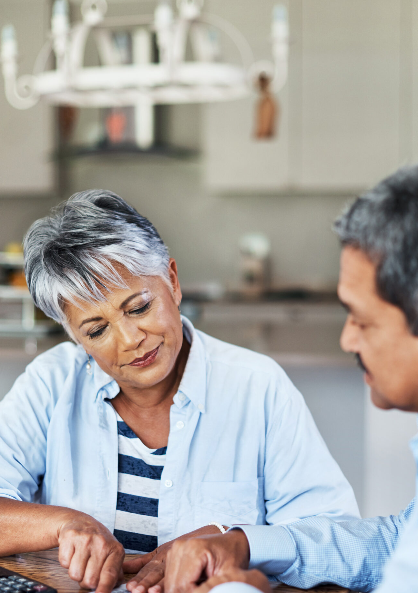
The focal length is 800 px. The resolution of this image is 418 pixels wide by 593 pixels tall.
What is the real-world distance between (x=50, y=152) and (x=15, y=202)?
0.63 m

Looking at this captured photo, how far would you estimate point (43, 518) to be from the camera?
1.32m

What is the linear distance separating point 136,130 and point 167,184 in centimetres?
52

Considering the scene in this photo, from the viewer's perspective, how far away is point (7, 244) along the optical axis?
669 centimetres

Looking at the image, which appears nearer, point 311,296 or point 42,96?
point 42,96

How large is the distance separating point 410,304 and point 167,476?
84 centimetres

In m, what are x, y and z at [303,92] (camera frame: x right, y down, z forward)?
(0.69, -1.49, 5.94)

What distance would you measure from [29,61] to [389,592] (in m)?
6.13

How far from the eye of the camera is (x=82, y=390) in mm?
1680

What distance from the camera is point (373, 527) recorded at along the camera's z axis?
4.11 ft

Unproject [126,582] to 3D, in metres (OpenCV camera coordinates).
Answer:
(-0.13, 0.44, 1.19)

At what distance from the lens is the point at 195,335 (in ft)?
5.56

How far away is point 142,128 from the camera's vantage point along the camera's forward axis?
620 centimetres

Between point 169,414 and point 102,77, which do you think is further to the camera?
point 102,77

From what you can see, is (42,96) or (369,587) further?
(42,96)

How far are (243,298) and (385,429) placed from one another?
2411 mm

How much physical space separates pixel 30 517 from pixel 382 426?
257cm

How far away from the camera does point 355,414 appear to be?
3.89m

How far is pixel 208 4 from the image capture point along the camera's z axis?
6182 millimetres

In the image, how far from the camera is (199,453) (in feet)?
5.14

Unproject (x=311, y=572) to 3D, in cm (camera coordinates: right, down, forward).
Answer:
(15, 41, 116)

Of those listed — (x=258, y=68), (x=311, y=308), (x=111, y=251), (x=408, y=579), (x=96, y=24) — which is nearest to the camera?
(x=408, y=579)

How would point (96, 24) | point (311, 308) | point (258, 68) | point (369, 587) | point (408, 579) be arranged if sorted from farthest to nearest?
point (311, 308) > point (258, 68) > point (96, 24) > point (369, 587) > point (408, 579)
